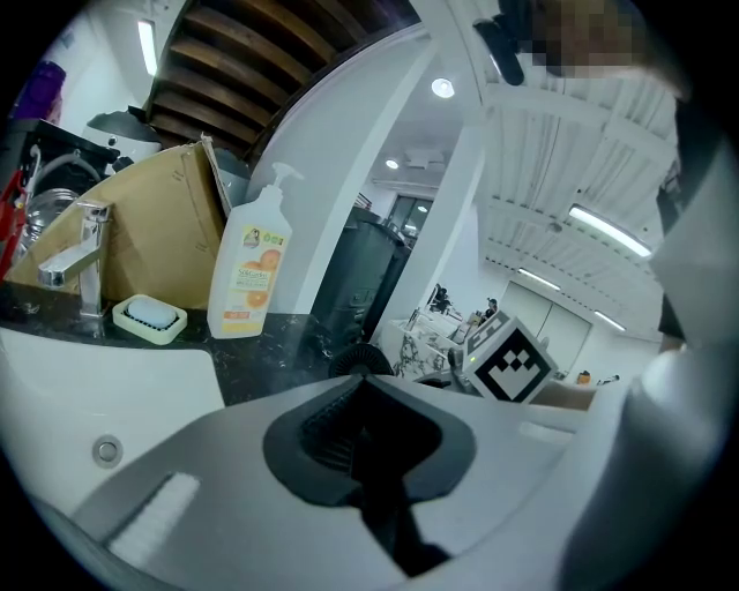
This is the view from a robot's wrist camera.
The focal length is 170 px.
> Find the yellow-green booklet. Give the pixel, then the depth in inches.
yellow-green booklet not found
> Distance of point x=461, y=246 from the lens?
199.8 in
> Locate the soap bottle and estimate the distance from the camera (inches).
x=249, y=268, 9.5 in
